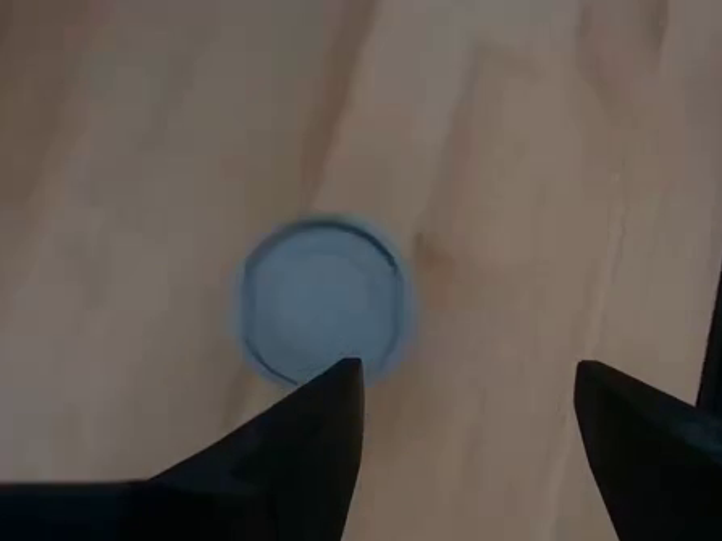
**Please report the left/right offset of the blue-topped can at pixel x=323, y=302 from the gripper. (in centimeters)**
About 4.9 centimeters to the left.

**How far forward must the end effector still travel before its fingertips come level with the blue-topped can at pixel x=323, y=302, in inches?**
Still 3.2 inches.

